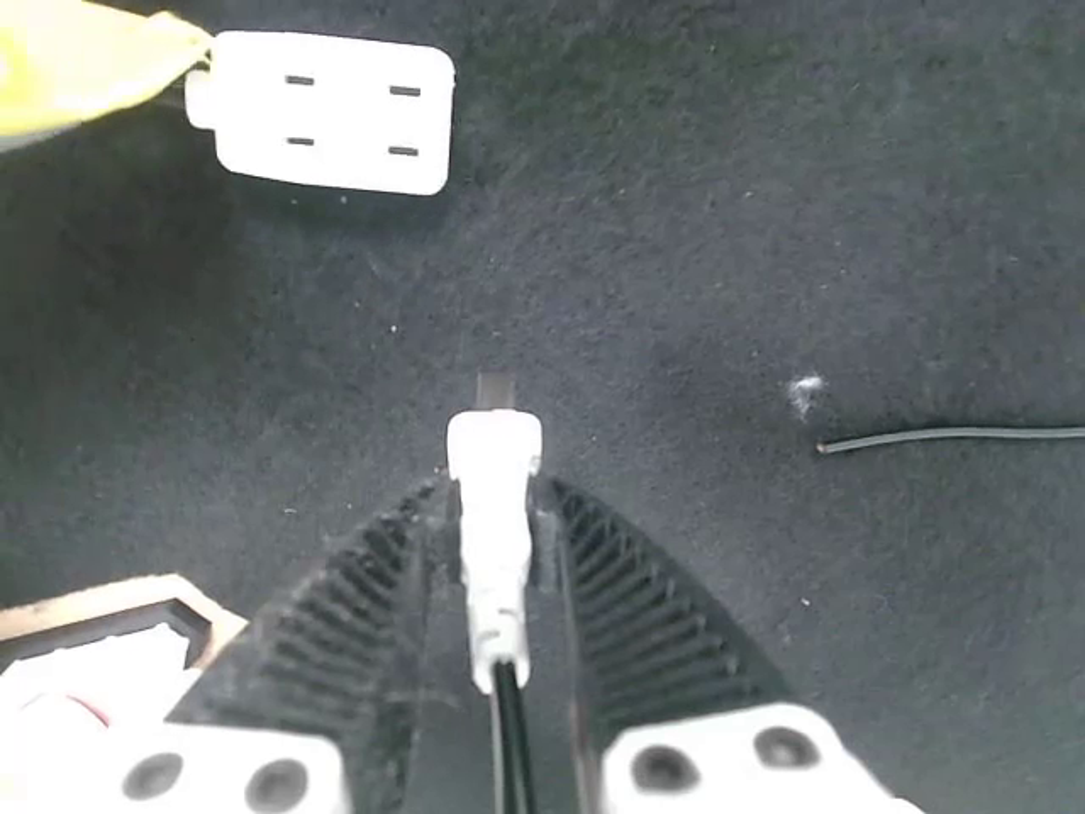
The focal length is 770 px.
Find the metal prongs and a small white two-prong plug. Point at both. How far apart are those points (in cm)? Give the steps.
Metal prongs: pixel (494, 390), depth: about 13.8 cm
Small white two-prong plug: pixel (494, 455), depth: about 12.8 cm
Offset across the image: about 1.1 cm
Depth offset = 13.8 - 12.8 = 1.0 cm
Straight-line distance = sqrt(offset across the image^2 + depth offset^2) = sqrt(1.1^2 + 1.0^2) = 1.5 cm
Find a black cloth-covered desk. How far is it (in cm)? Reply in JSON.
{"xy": [814, 255], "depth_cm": 19.8}
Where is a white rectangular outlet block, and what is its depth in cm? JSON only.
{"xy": [331, 111], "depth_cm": 16.7}
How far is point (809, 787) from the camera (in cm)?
7.2
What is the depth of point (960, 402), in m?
0.216
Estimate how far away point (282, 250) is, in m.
0.188
